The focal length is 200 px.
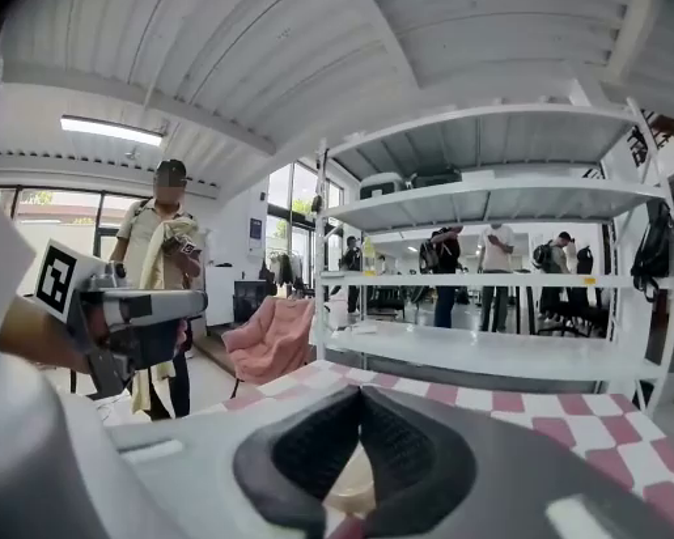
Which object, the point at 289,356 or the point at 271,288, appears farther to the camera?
the point at 271,288

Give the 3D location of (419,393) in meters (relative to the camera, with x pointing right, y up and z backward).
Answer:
(0.180, -0.276, -0.365)

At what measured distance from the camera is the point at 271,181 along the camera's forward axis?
5.318 metres

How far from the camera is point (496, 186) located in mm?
710

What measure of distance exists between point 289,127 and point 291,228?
3625 millimetres

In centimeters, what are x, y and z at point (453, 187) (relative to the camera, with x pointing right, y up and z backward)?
(54.9, 40.8, -82.5)

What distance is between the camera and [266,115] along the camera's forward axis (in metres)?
2.127

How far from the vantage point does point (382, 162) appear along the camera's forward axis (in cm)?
139.5

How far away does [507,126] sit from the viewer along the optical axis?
75.7 cm

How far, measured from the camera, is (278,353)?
1400mm

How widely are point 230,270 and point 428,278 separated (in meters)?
3.669

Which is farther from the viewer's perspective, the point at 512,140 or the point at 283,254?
the point at 283,254

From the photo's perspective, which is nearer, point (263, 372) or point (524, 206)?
point (524, 206)

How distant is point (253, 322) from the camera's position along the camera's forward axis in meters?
1.869

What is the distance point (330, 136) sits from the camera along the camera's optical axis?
7.151 ft

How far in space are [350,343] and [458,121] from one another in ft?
4.737

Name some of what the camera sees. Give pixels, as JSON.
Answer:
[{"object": "container", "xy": [350, 480]}]

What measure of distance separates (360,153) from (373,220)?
48.7 cm
